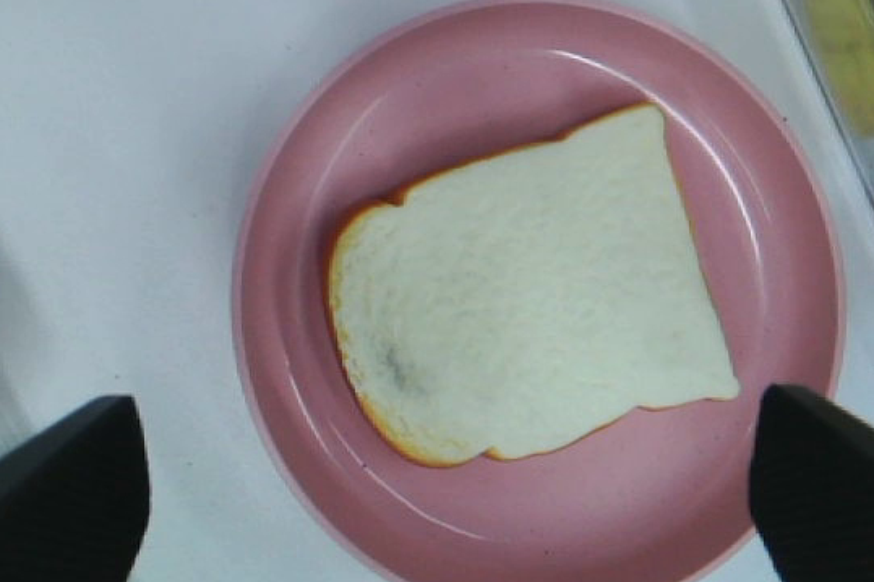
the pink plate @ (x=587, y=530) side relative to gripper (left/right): Right
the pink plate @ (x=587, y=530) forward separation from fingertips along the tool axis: 13.4 cm
